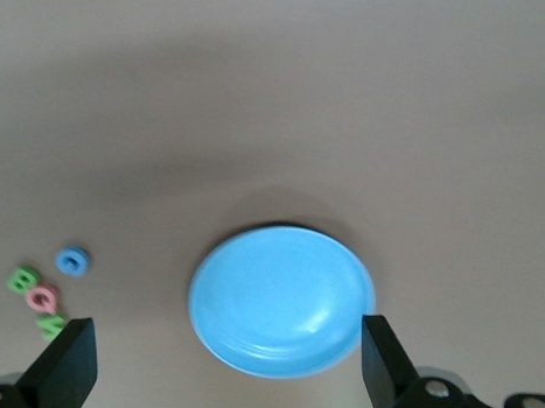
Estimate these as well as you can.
1. Lateral shift needed to align the end effector with the blue plate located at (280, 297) in centimetres?
3.9 cm right
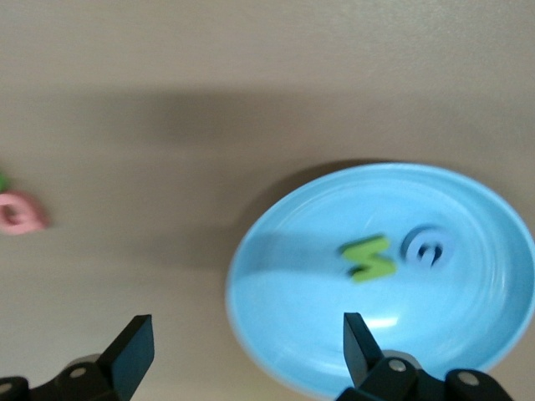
2. Lateral shift needed to align the end effector with the blue plate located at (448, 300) in centimetres?
13.9 cm right
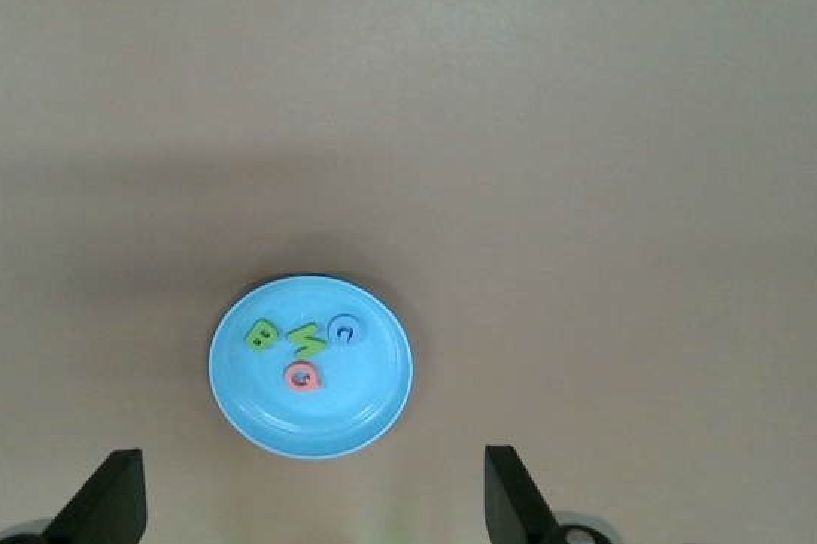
3. Lateral shift needed to align the end effector with the blue plate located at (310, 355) in centimetres?
2.6 cm left
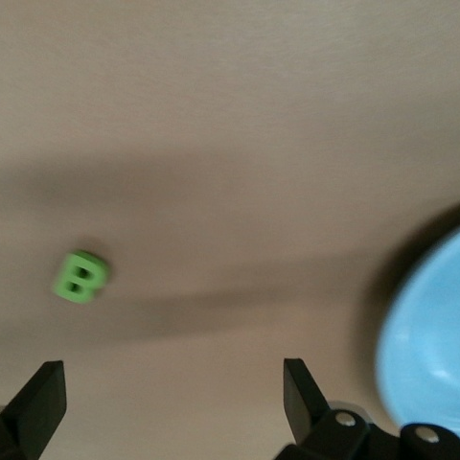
4. Lateral shift needed to align the end effector with the blue plate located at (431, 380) in centimetres?
17.0 cm right
